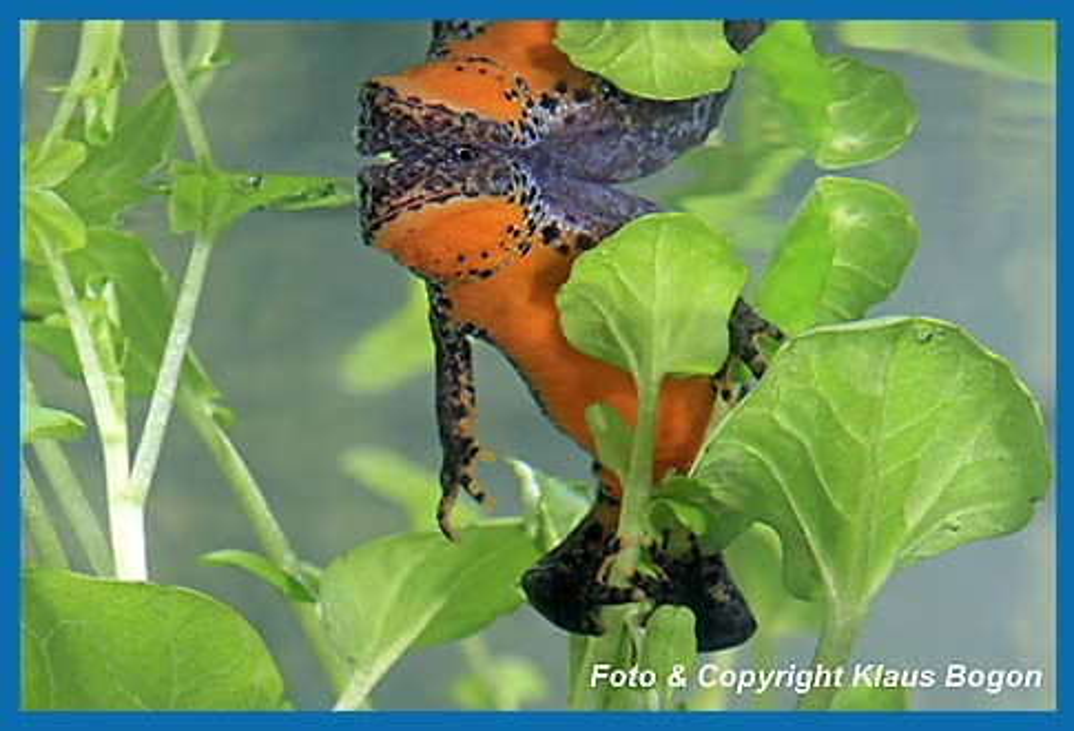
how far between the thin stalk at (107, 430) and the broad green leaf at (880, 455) about 63 mm
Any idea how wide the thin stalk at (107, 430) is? about 2 mm
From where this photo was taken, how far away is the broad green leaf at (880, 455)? about 155 mm
